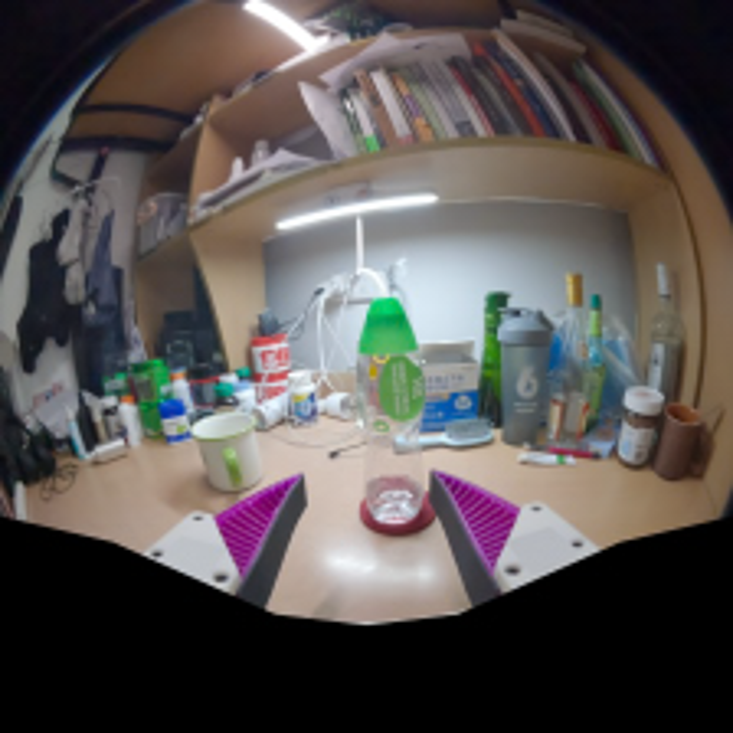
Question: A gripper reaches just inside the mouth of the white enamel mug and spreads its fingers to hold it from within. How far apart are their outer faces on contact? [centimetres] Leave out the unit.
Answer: 9

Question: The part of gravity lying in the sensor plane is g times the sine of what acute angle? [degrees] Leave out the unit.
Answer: 79

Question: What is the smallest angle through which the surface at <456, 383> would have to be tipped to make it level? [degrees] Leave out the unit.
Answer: 89

